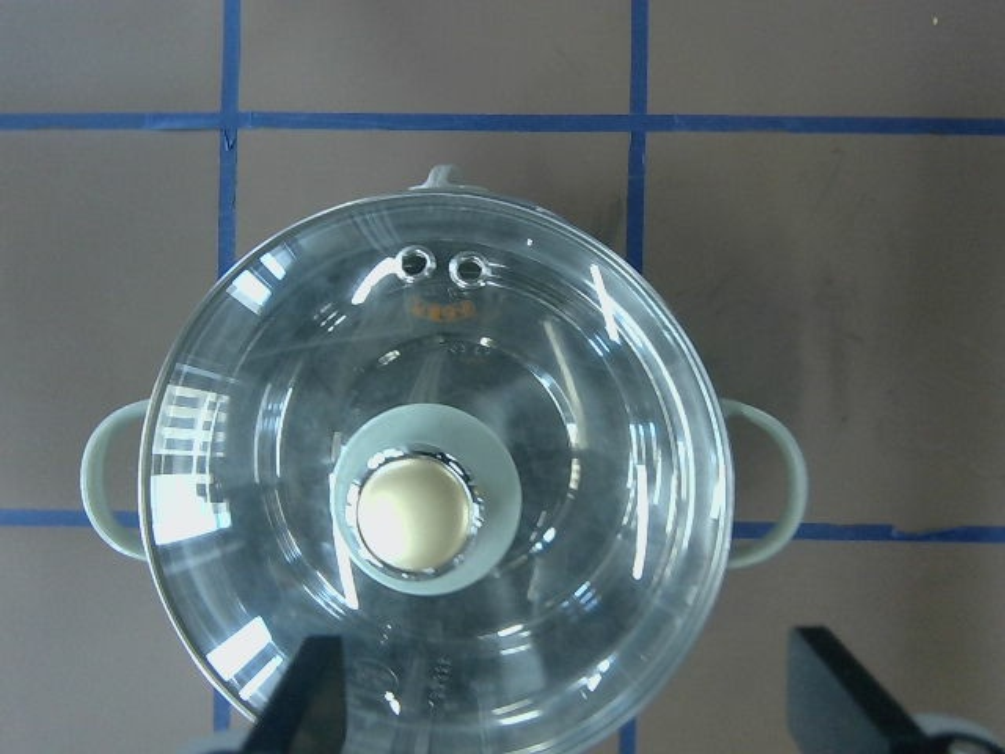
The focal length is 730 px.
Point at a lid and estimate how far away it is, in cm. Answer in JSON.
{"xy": [434, 443], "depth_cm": 24.6}
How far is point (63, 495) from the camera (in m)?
0.438
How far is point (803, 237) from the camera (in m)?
0.424
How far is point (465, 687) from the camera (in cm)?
33.1
